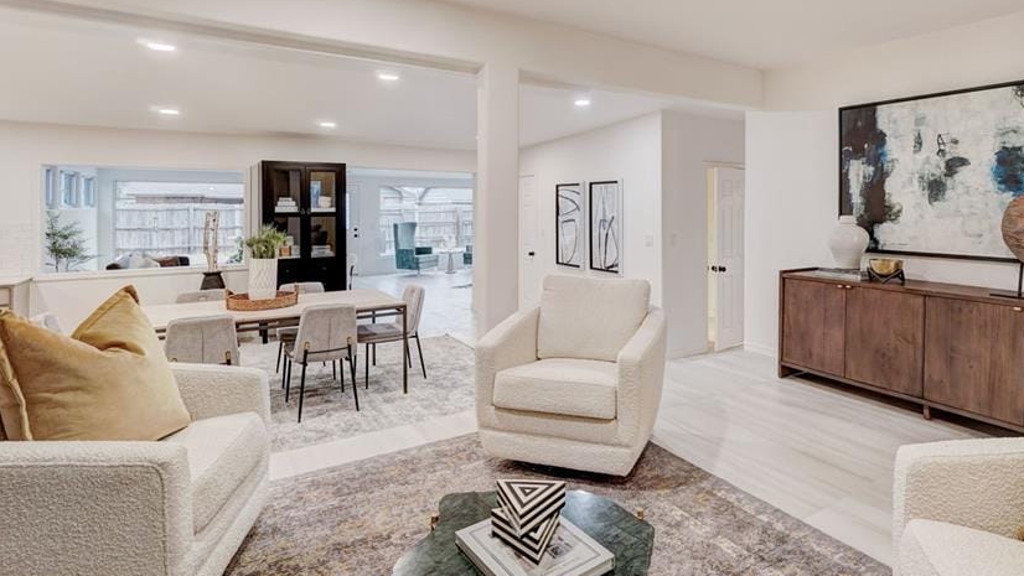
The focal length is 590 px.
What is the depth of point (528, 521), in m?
1.68
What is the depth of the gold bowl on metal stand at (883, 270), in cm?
389.1
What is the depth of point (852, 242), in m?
4.13
